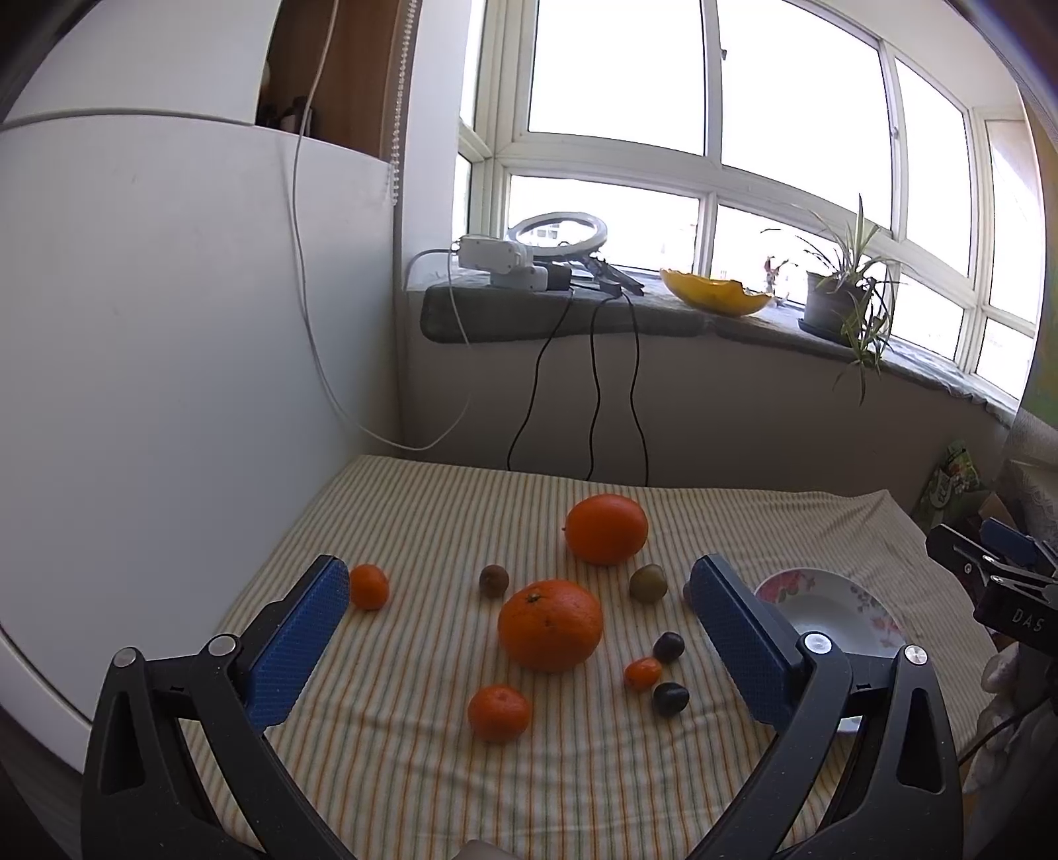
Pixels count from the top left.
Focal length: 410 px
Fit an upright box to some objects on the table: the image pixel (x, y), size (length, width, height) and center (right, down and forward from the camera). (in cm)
1. orange fruit: [496, 713]; [3.5, 3.1, 2.9]; [-1.8, 17.5, 20.2] cm
2. black round fruit: [669, 699]; [2.3, 2.0, 1.9]; [9.6, 18.2, 21.7] cm
3. orange fruit: [642, 674]; [2.2, 1.7, 2.0]; [7.9, 17.1, 23.6] cm
4. orange fruit: [553, 626]; [6.2, 5.5, 5.2]; [1.4, 14.1, 25.1] cm
5. brown round fruit: [648, 585]; [2.5, 2.4, 2.4]; [10.0, 13.2, 31.3] cm

